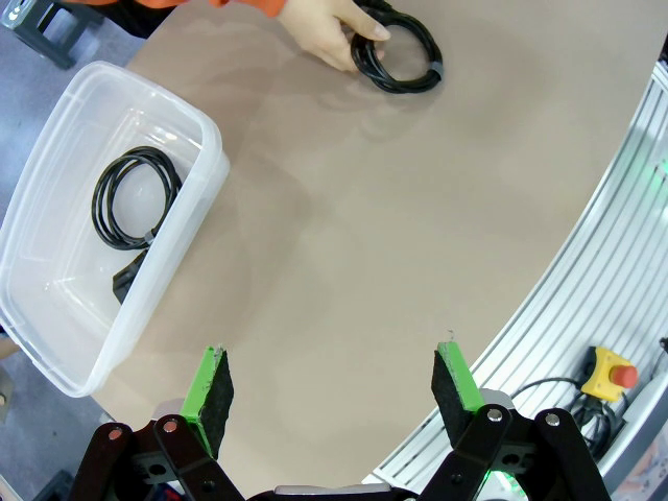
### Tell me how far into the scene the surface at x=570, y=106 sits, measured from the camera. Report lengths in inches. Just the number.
16

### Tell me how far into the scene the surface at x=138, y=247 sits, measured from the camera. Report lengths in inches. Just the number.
15

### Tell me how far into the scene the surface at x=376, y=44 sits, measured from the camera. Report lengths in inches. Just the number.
16

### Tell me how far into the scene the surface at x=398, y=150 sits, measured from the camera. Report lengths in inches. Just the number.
16

